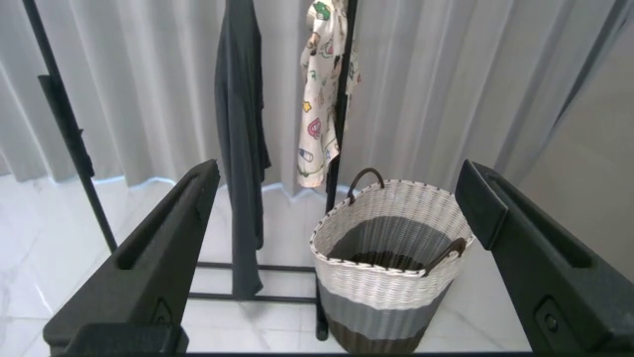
Query: Pixel <66, 15> and pixel <373, 270>: which is further from the camera?
A) pixel <66, 15>
B) pixel <373, 270>
Result: A
Query: Range to pixel <410, 169>?
A) 2.4 ft
B) 5.4 ft
C) 1.6 ft
D) 3.6 ft
Result: B
Query: Estimate, in the real 3D scene, the distance from pixel <66, 15> to pixel <211, 268>.
A) 3.7 ft
B) 14.0 ft
C) 7.2 ft
Result: A
